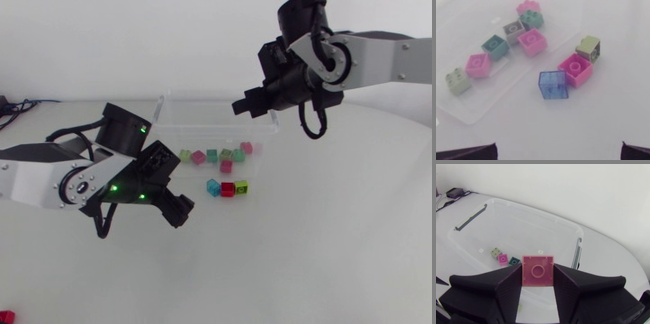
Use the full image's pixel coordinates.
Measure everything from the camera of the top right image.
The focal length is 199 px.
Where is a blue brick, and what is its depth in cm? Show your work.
Location: (553, 84)
Edges: (539, 85), (567, 85)
Size in the image = 567 - 539 = 28 px
Physical size ≈ 3.3 cm
Distance from the camera = focal length × physical size / size in the image = 199 × 3.3 / 28 = 23.5 cm
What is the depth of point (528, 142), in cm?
22.2
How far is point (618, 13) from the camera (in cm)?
32.2
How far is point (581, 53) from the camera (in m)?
0.248
